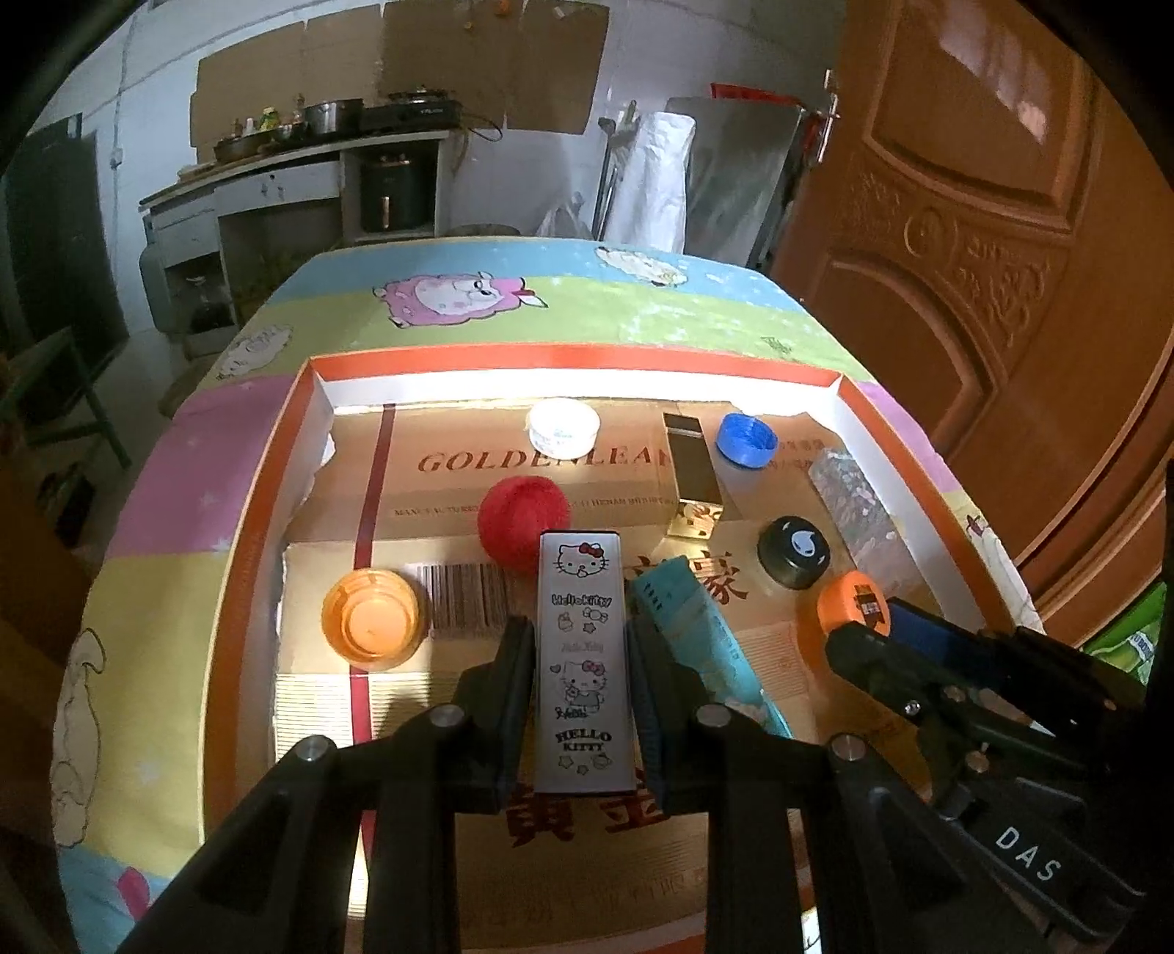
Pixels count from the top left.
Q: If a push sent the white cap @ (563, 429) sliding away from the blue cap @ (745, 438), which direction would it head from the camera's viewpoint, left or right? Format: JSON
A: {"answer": "left"}
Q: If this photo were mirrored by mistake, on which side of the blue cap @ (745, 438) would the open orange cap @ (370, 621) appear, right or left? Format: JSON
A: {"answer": "right"}
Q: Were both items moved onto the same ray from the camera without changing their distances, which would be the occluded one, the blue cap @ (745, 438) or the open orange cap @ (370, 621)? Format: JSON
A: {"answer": "the blue cap"}
